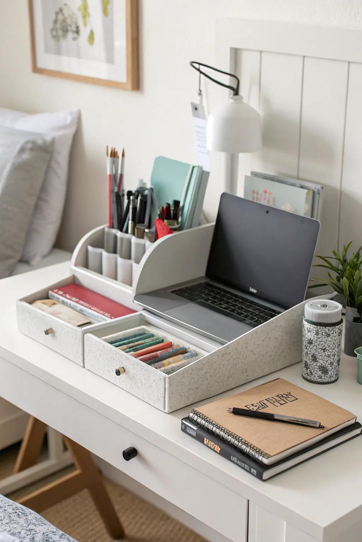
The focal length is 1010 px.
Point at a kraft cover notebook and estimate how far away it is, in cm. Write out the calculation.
Position in the image: (272, 432)
Opposite edges: (190, 419), (355, 417)
Apparent size = sqrt((355 - 190)^2 + (419 - 417)^2) = 165 px
True size ≈ 23.3 cm
Distance from the camera = focal length * true size / apparent size = 1010 * 23.3 / 165 = 142.6 cm
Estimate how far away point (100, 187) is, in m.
2.275
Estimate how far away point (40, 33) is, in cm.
229.4
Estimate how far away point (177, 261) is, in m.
1.814
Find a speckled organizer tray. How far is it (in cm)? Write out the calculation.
Position in the image: (157, 335)
Opposite edges: (102, 337), (204, 355)
Apparent size = sqrt((204 - 102)^2 + (355 - 337)^2) = 104 px
True size ≈ 16.9 cm
Distance from the camera = focal length * true size / apparent size = 1010 * 16.9 / 104 = 164.1 cm
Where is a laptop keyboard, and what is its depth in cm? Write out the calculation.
Position in the image: (227, 303)
Opposite edges: (173, 290), (273, 317)
Apparent size = sqrt((273 - 173)^2 + (317 - 290)^2) = 104 px
True size ≈ 17.9 cm
Distance from the camera = focal length * true size / apparent size = 1010 * 17.9 / 104 = 173.8 cm
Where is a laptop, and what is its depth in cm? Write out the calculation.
Position in the image: (243, 272)
Opposite edges: (178, 323), (313, 219)
Apparent size = sqrt((313 - 178)^2 + (323 - 219)^2) = 170 px
True size ≈ 29.5 cm
Distance from the camera = focal length * true size / apparent size = 1010 * 29.5 / 170 = 175.3 cm
